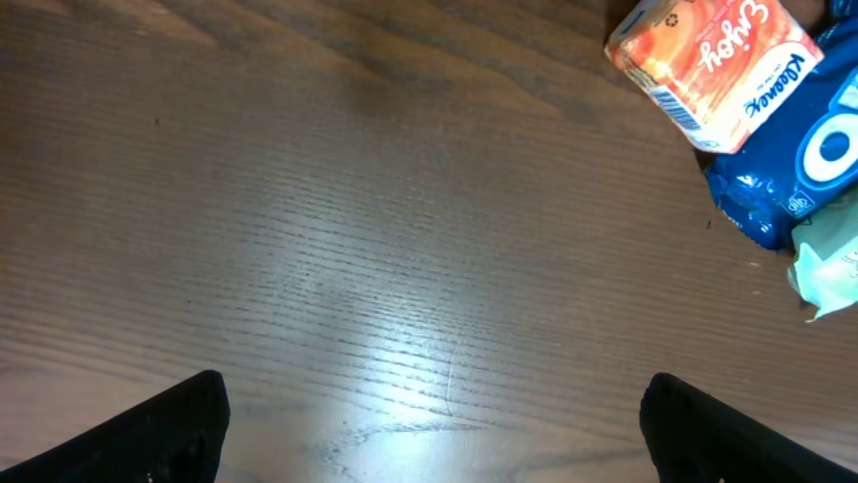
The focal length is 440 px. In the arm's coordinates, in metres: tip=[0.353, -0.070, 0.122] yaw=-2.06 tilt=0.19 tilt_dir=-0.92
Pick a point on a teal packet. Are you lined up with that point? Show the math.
Teal packet: pixel (823, 270)
Spot straight below the gripper: (409, 235)
Gap right in the picture ≈ 0.190 m
Gap up in the picture ≈ -0.008 m
Picture right, in the arm's axes = (cos(yaw), sin(yaw)) = (cos(-2.06), sin(-2.06)) = (-0.470, -0.883)
Picture up, in the arm's axes = (-sin(yaw), cos(yaw)) = (0.883, -0.470)
Move = gap right × picture right + gap up × picture up = 0.190 × (-0.470, -0.883) + (-0.008) × (0.883, -0.470) = (-0.096, -0.164) m
Goal = tip + move = (0.353, -0.070) + (-0.096, -0.164) = (0.257, -0.234) m
Length of the move = √((-0.096)² + (-0.164)²) = 0.190 m
Lined up (within 0.02 m)? 0.190 ≥ 0.02, so no
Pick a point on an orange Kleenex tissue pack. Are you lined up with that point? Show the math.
Orange Kleenex tissue pack: pixel (719, 55)
Spot straight below the gripper: (409, 235)
Gap right in the picture ≈ 0.124 m
Gap up in the picture ≈ 0.084 m
Picture right, in the arm's axes = (cos(yaw), sin(yaw)) = (cos(-2.06), sin(-2.06)) = (-0.470, -0.883)
Picture up, in the arm's axes = (-sin(yaw), cos(yaw)) = (0.883, -0.470)
Move = gap right × picture right + gap up × picture up = 0.124 × (-0.470, -0.883) + 0.084 × (0.883, -0.470) = (0.016, -0.149) m
Goal = tip + move = (0.353, -0.070) + (0.016, -0.149) = (0.369, -0.219) m
Length of the move = √(0.016² + (-0.149)²) = 0.150 m
Lined up (within 0.02 m)? 0.150 ≥ 0.02, so no
